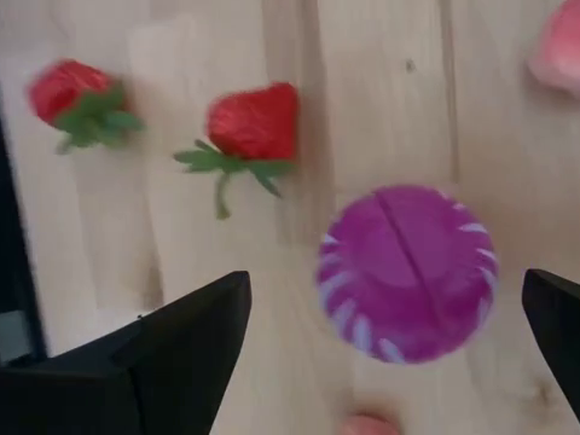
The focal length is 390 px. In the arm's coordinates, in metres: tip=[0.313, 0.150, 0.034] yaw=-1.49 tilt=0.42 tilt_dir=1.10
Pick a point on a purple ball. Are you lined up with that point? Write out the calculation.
Purple ball: pixel (407, 272)
Spot straight below the gripper: (386, 285)
Offset right in the picture ≈ 0.008 m
Offset up in the picture ≈ 0.006 m
Picture right, in the arm's axes = (cos(yaw), sin(yaw)) = (cos(-1.49), sin(-1.49)) = (0.081, -0.997)
Picture up, in the arm's axes = (-sin(yaw), cos(yaw)) = (0.997, 0.081)
Move = offset right × picture right + offset up × picture up = 0.008 × (0.081, -0.997) + 0.006 × (0.997, 0.081) = (0.007, -0.007) m
New position = tip + move = (0.313, 0.150) + (0.007, -0.007) = (0.320, 0.143) m
Distance to move = √(0.007² + (-0.007)²) = 0.010 m
Lined up (within 0.02 m)? 0.010 < 0.02, so yes
